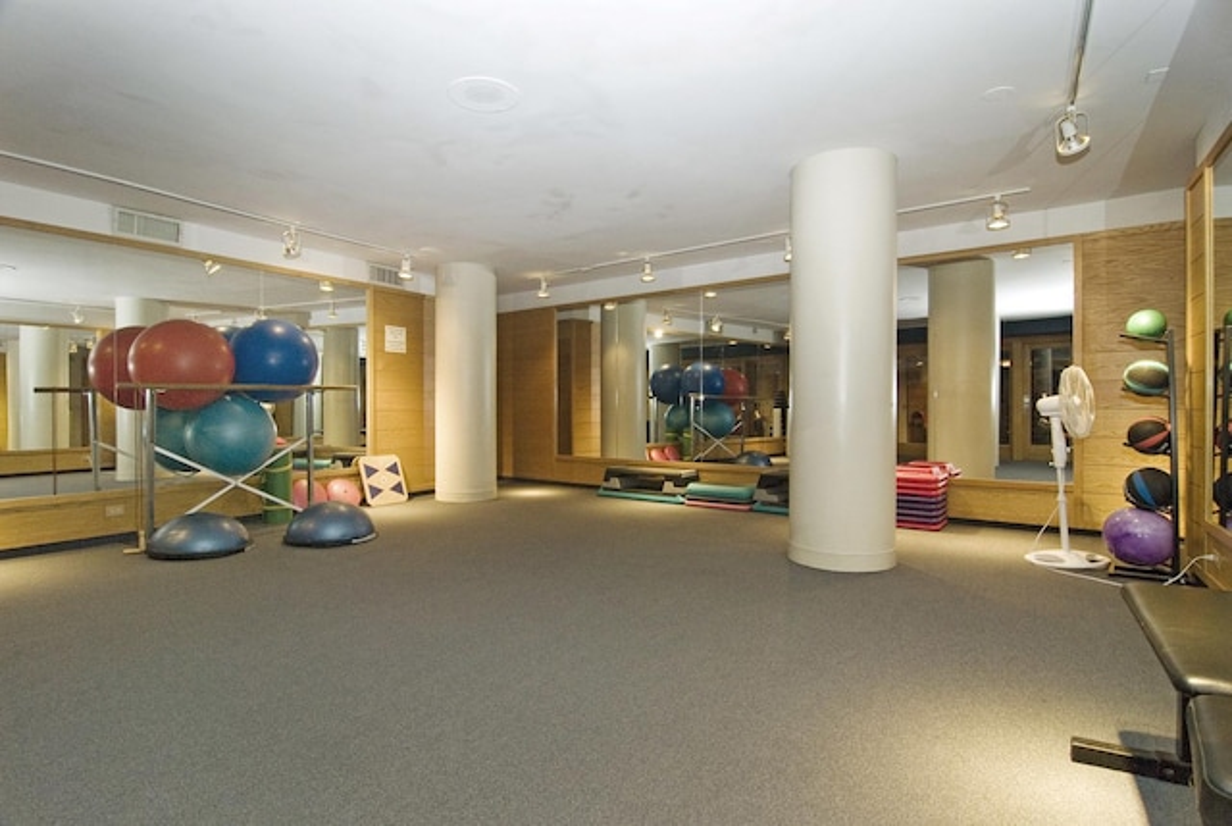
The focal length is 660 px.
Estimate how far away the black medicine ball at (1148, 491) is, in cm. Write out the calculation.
Opposite edges: (1123, 490), (1173, 490)
True size ≈ 31.6 cm
Size in the image = 1173 − 1123 = 50 px
Distance from the camera = focal length × true size ÷ size in the image = 660 × 31.6 ÷ 50 = 417.1 cm
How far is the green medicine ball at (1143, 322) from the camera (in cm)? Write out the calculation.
Opposite edges: (1124, 324), (1167, 324)
True size ≈ 30.6 cm
Size in the image = 1167 − 1124 = 43 px
Distance from the camera = focal length × true size ÷ size in the image = 660 × 30.6 ÷ 43 = 469.7 cm
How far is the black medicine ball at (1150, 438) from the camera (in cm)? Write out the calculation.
Opposite edges: (1125, 436), (1170, 436)
True size ≈ 30.6 cm
Size in the image = 1170 − 1125 = 45 px
Distance from the camera = focal length × true size ÷ size in the image = 660 × 30.6 ÷ 45 = 448.8 cm
